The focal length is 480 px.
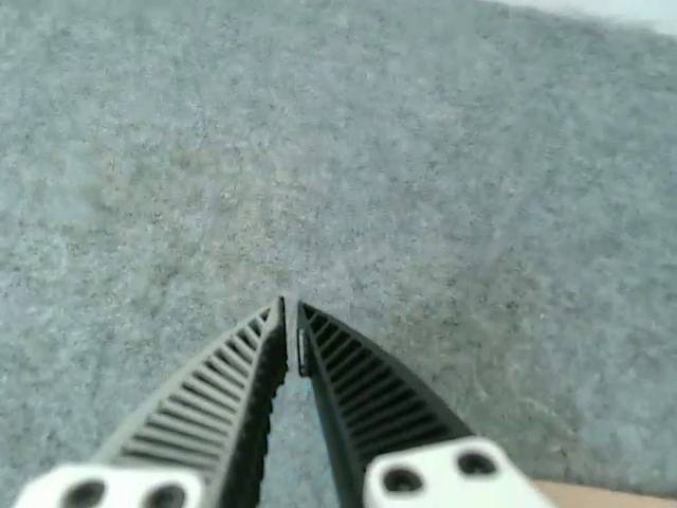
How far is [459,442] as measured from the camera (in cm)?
7.6

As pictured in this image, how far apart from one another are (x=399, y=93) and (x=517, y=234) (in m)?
0.105

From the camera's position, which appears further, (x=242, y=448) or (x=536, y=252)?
(x=536, y=252)

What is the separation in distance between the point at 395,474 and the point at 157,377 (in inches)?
5.51

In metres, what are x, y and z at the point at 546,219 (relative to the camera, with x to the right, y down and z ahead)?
(0.108, -0.016, 0.241)

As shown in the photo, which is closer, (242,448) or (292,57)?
(242,448)

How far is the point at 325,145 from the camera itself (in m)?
0.253

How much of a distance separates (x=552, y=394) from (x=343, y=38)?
22.7 centimetres

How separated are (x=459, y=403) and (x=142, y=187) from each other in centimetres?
17.4

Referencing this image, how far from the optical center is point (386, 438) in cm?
8.3

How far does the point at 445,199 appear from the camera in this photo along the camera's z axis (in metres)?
0.240

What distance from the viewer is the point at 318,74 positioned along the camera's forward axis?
10.99 inches

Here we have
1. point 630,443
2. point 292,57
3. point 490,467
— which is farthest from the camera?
point 292,57

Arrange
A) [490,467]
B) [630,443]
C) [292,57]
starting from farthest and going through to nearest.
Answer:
[292,57] > [630,443] > [490,467]

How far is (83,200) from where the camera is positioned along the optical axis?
230 mm

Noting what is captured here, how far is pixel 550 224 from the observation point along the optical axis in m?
0.240

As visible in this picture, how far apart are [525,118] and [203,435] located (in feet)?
0.832

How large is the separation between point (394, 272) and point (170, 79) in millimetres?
168

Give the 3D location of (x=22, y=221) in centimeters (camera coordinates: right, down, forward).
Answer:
(-14.2, -1.4, 22.3)

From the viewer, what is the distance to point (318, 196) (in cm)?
23.5

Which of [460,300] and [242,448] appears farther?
[460,300]

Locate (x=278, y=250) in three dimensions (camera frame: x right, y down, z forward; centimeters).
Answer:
(-2.4, 0.0, 22.0)

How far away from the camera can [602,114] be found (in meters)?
0.275
